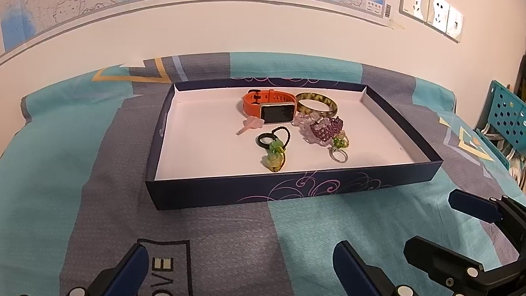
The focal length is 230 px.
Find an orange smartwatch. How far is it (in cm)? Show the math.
Position in the image: (272, 106)
Opposite edges: (242, 106), (296, 106)
Size in the image = 296 - 242 = 54 px
True size ≈ 6.1 cm
Depth = focal length · true size / size in the image = 230 · 6.1 / 54 = 26.0 cm
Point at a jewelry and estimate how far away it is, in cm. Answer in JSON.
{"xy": [276, 158], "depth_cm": 20.4}
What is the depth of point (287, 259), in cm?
14.8
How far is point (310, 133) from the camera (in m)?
0.243
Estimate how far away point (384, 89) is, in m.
0.388
